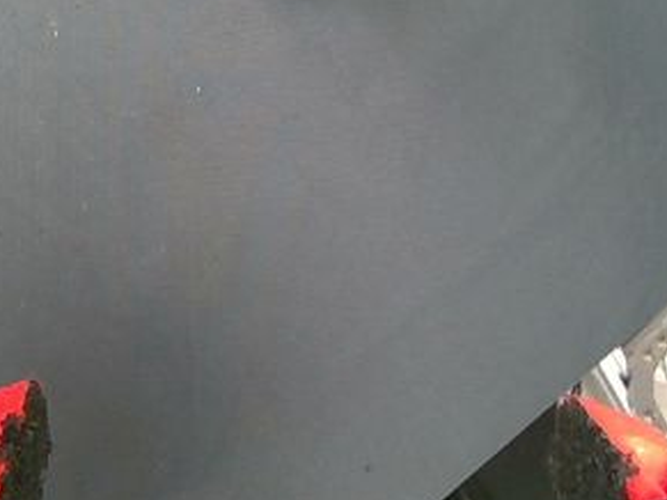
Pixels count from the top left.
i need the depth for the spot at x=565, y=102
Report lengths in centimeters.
32.0 centimeters

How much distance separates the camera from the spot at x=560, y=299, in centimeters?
32.8 centimeters

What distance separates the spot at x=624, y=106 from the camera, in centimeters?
33.1 centimeters

